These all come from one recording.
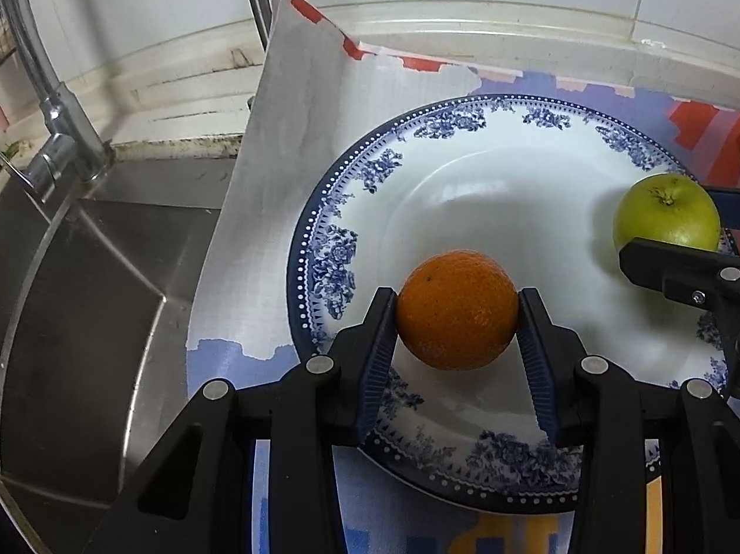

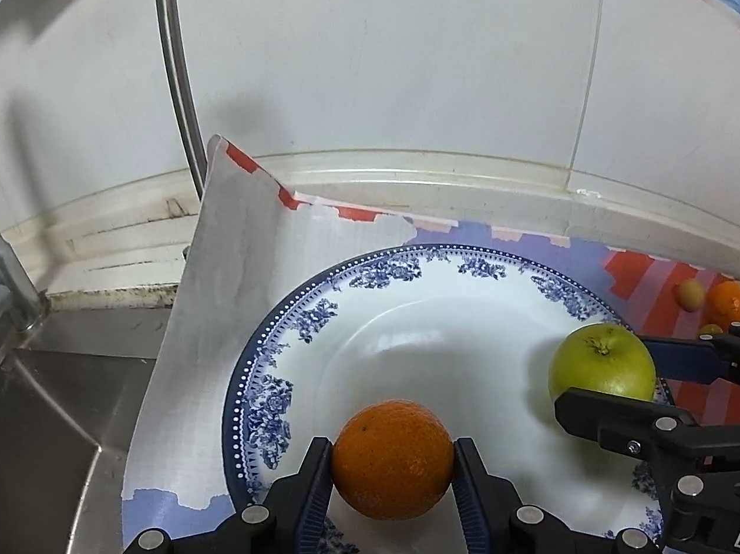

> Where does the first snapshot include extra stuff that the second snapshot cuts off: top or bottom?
bottom
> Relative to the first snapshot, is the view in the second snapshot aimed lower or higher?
higher
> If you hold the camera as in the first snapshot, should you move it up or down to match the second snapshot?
up
